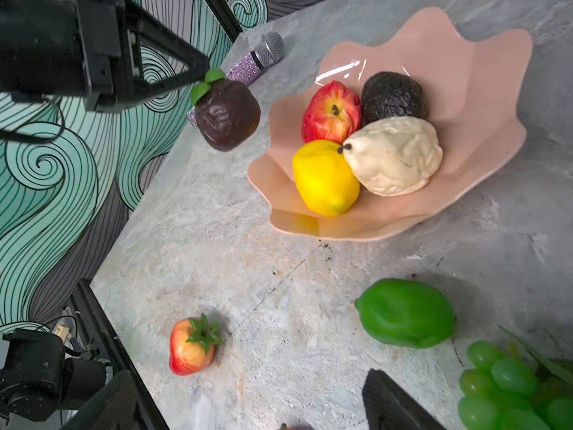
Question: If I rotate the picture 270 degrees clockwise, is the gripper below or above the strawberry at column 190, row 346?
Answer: Above.

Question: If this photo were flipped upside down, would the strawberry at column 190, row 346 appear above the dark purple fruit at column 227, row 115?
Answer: Yes.

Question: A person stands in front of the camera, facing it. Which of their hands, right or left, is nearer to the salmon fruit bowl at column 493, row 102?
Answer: Left.

